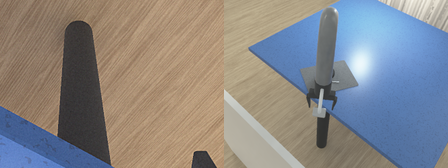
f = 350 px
<question>i need the depth for the spot at pixel column 220, row 84</question>
<answer>1.246 m</answer>
<question>Does the spot at pixel column 196, row 116 appear deeper in the image than the spot at pixel column 8, row 17?</question>
<answer>yes</answer>
<question>The spot at pixel column 71, row 11 is it farther from camera than the spot at pixel column 22, row 128?</question>
<answer>yes</answer>
